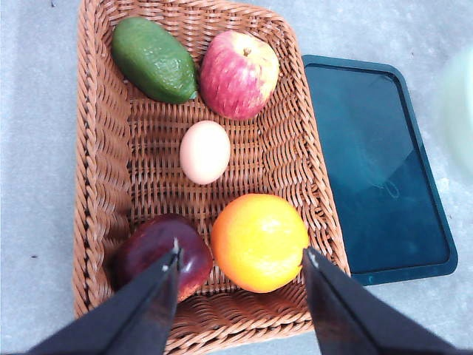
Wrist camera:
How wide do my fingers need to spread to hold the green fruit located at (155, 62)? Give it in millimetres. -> around 53 millimetres
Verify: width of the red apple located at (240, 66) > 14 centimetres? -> nope
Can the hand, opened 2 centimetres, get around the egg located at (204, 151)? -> nope
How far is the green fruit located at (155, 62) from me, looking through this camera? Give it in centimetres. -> around 28.2 centimetres
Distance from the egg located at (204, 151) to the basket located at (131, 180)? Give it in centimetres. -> around 7.0 centimetres
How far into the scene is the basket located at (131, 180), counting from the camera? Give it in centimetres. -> around 29.3 centimetres
